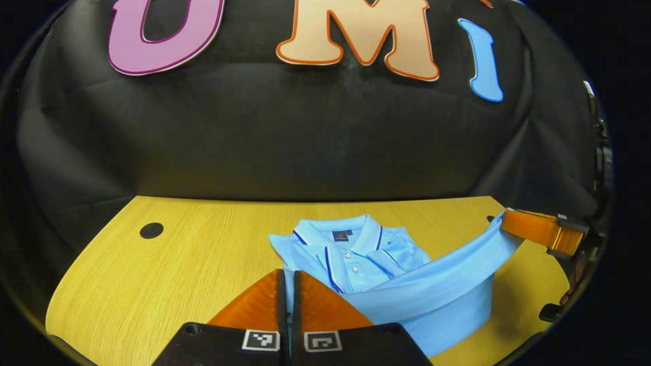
the collar at column 345, row 237 range from camera	15.3 inches
nearer item, the table at column 186, row 267 vs the surface at column 468, row 153	The table at column 186, row 267
the table at column 186, row 267 ↔ the collar at column 345, row 237 distance	11.2 inches
the surface at column 155, row 60 z distance from camera	8.8 inches
